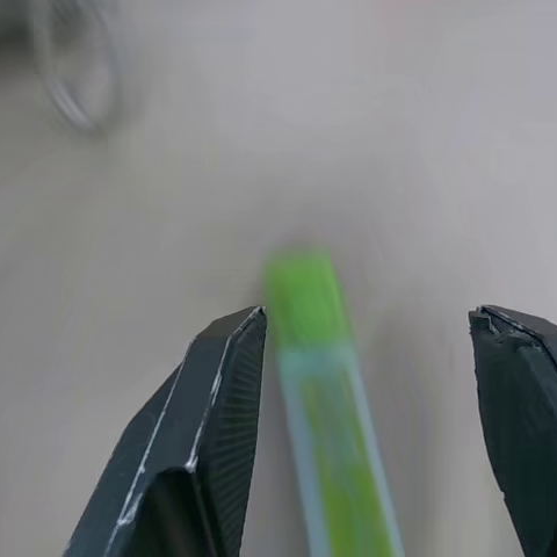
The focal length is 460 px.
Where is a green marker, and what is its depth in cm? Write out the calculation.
Position in the image: (349, 516)
Endpoints: (288, 416), (366, 402)
Size in the image = √((366 - 288)² + (416 - 402)²) = 79 px
Actual size ≈ 2.1 cm
Depth = focal length × actual size / size in the image = 460 × 2.1 / 79 = 12.2 cm
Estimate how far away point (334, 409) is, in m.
0.123
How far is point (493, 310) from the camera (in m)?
0.093
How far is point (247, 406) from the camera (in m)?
0.080
